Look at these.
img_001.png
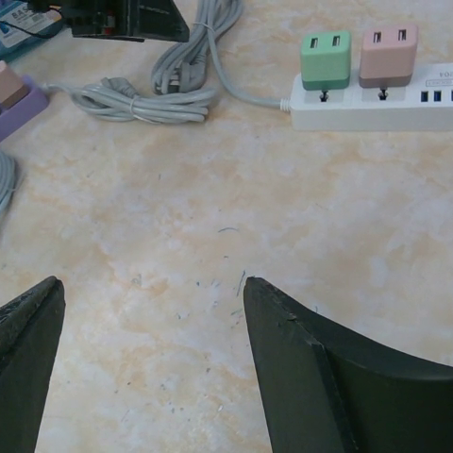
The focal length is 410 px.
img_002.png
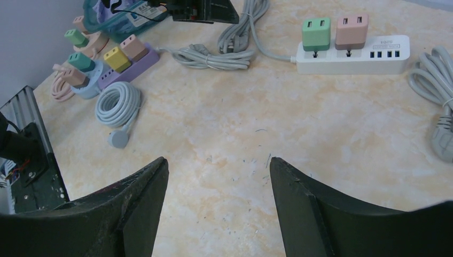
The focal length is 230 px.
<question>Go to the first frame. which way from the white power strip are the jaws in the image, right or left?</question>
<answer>left</answer>
